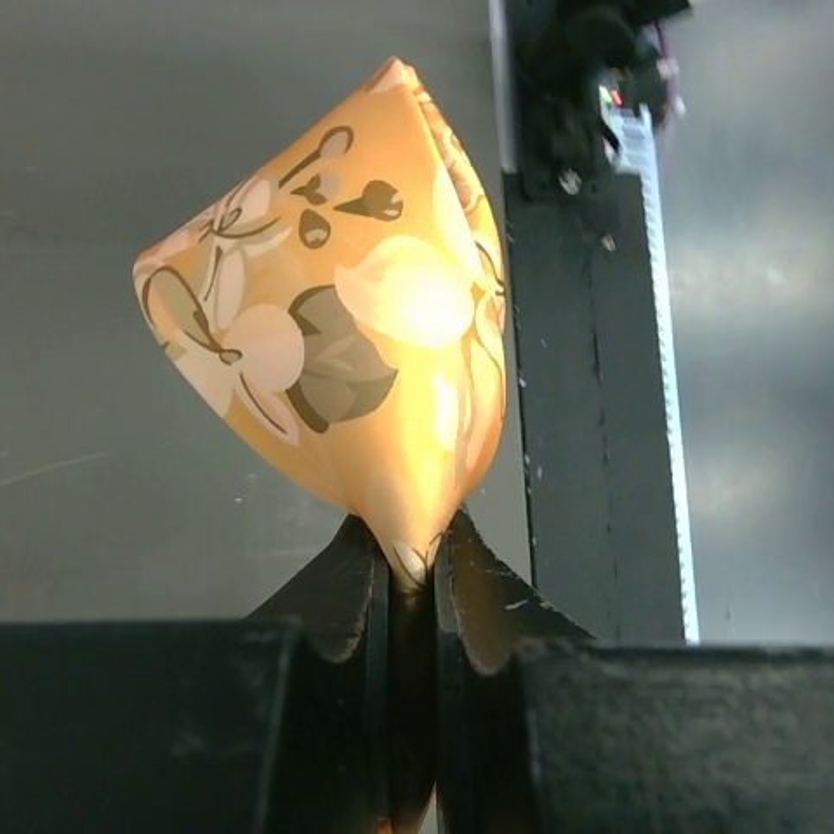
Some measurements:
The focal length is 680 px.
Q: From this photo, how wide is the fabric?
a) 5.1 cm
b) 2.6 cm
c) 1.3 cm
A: a
